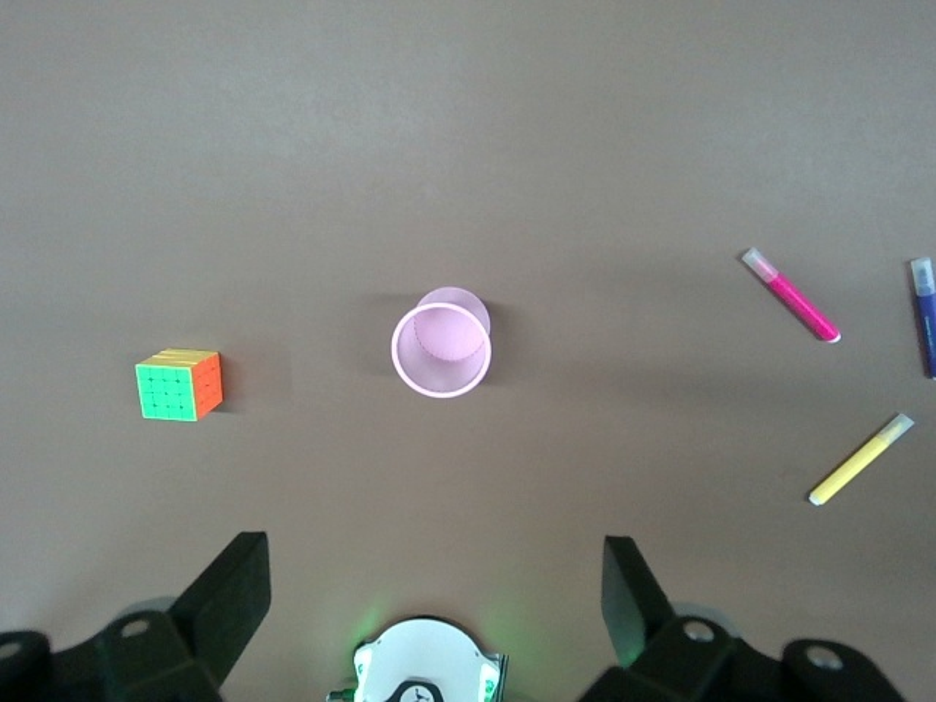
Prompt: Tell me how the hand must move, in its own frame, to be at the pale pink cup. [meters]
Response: Left by 0.057 m, up by 0.035 m and forward by 0.356 m

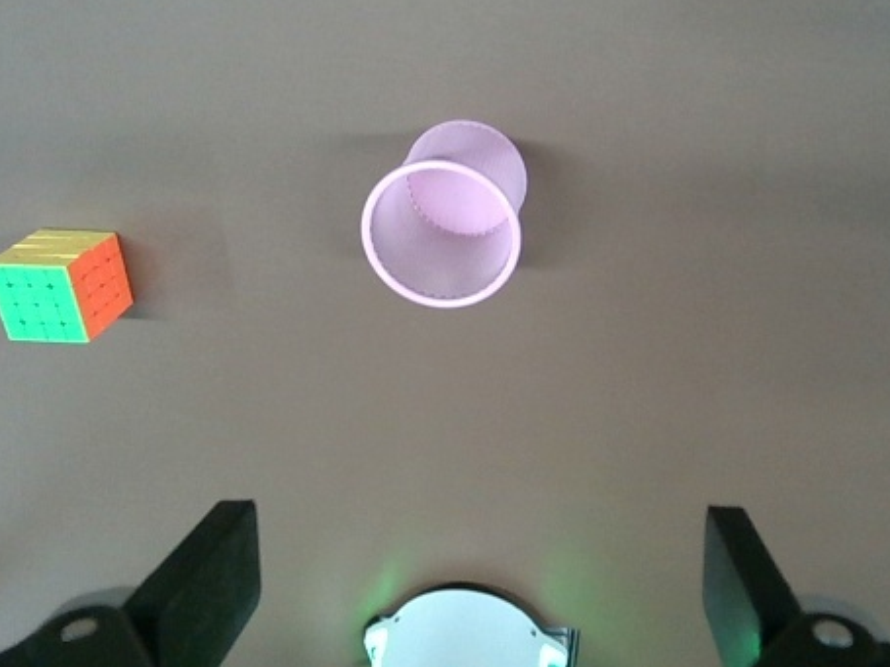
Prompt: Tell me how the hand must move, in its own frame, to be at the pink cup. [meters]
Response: Left by 0.048 m, up by 0.065 m and forward by 0.359 m

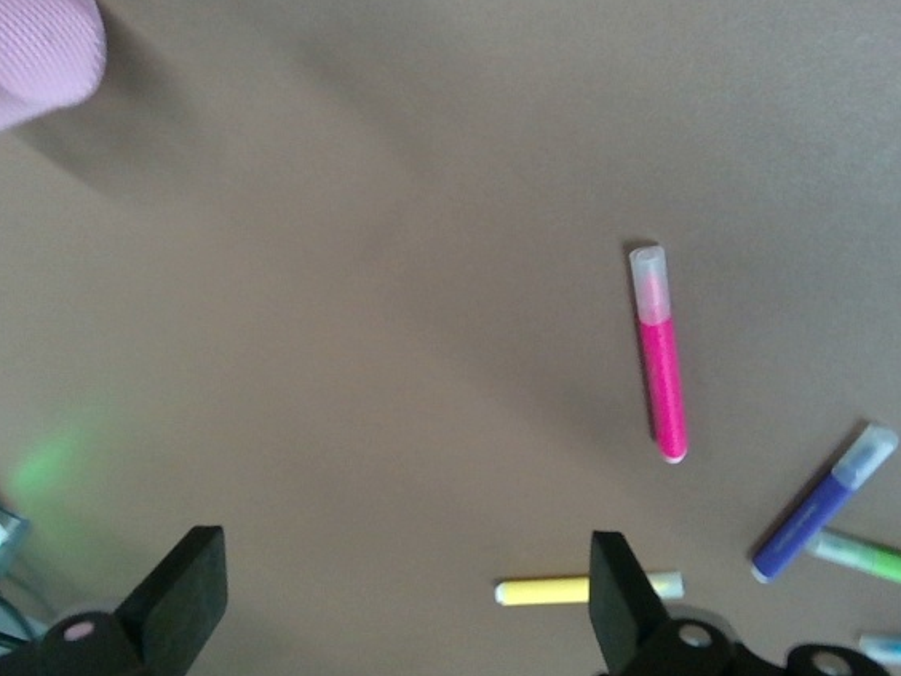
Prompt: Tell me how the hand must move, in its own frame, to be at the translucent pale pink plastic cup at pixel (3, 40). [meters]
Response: Left by 0.157 m, up by 0.167 m and forward by 0.082 m

